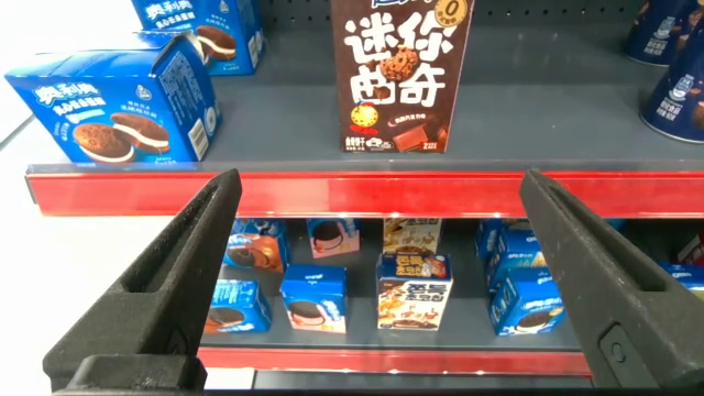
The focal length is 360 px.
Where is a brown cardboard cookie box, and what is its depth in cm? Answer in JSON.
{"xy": [402, 72], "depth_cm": 25.8}
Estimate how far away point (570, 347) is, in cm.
57.8
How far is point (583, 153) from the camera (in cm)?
30.4
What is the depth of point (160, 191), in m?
0.300
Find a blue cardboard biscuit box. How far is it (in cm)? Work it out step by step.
Position in the image: (116, 105)
Endpoints: (105, 49), (122, 162)
Apparent size = √((122 − 105)² + (162 − 49)²) = 114 px
Real size ≈ 8.6 cm
Distance from the camera = focal length × real size / apparent size = 360 × 8.6 / 114 = 27.2 cm
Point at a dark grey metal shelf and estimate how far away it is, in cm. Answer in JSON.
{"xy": [279, 139], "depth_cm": 32.5}
